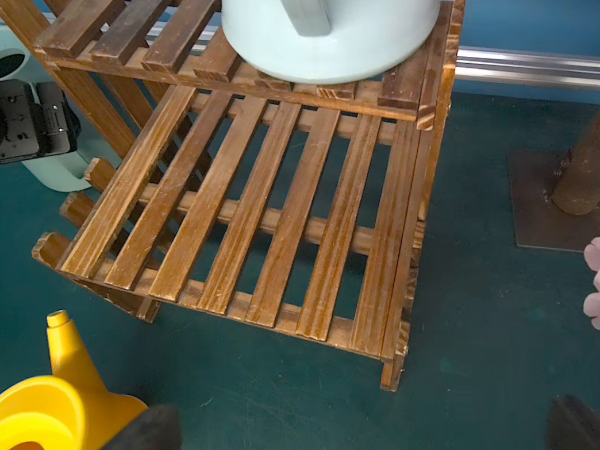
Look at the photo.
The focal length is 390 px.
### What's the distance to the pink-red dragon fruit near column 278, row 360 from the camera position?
No pink-red dragon fruit in view.

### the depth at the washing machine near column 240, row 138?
No washing machine visible.

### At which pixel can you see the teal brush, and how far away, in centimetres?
No teal brush in this image.

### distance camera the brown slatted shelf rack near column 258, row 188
36.6cm.

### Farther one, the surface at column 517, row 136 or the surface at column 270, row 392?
The surface at column 517, row 136.

